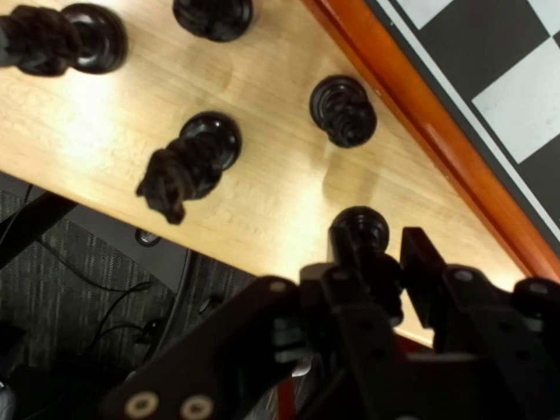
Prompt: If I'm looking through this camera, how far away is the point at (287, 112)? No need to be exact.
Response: 21 cm

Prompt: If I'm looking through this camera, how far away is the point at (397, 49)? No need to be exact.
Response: 18 cm

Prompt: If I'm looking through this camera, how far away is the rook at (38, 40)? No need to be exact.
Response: 15 cm

